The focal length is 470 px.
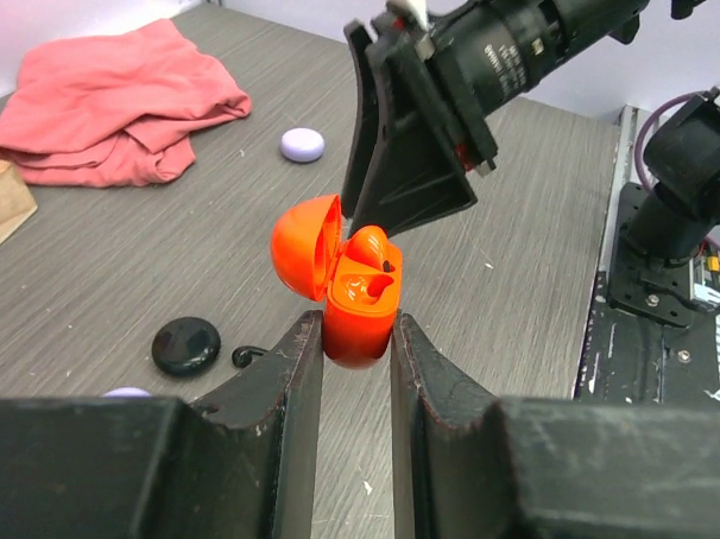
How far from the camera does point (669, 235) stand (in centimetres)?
42.8

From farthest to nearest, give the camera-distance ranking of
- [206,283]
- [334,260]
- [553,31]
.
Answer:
[206,283]
[553,31]
[334,260]

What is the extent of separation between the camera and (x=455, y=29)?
237mm

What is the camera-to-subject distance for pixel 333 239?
14.1 cm

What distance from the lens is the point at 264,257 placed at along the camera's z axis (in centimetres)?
42.5

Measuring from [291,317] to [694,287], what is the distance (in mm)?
384

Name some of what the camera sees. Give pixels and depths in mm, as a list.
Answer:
- red-orange charging case [361, 293]: 130 mm

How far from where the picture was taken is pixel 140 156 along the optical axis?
48.7cm

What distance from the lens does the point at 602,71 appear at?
25.97 inches

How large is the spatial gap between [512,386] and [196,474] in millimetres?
351

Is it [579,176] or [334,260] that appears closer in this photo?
[334,260]

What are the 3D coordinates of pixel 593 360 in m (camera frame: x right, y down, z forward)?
(0.192, 0.075, 0.382)

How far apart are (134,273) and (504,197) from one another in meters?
0.380

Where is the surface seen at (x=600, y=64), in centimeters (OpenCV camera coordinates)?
(34.2, -29.1, 65.6)

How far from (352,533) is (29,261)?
0.347 m

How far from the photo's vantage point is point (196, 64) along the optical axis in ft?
1.952

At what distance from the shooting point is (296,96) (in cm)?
61.6

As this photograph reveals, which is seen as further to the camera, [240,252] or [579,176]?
[579,176]
